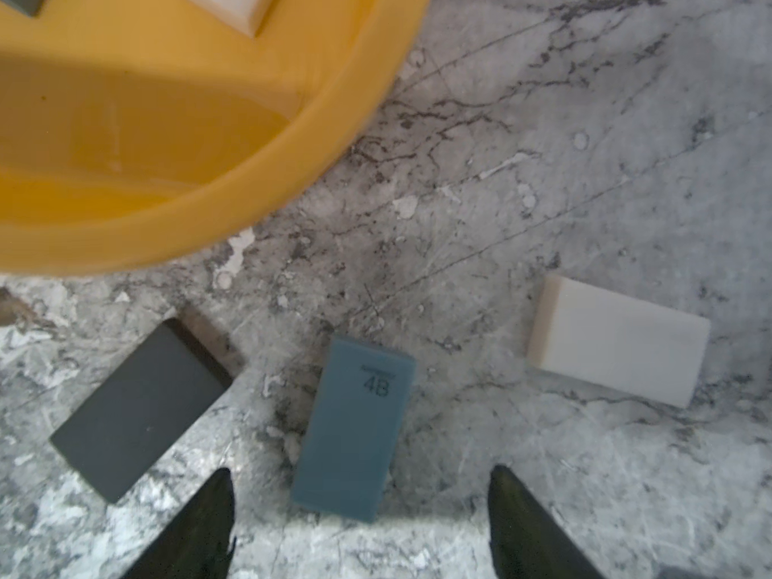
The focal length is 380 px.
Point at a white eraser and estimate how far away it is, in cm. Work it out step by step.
Location: (614, 340)
Opposite edges: (535, 317), (700, 364)
Size in the image = √((700 − 535)² + (364 − 317)²) = 172 px
True size ≈ 4.7 cm
Depth = focal length × true size / size in the image = 380 × 4.7 / 172 = 10.4 cm
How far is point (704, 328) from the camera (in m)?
0.108
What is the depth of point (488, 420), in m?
0.118
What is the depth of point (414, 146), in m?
0.115
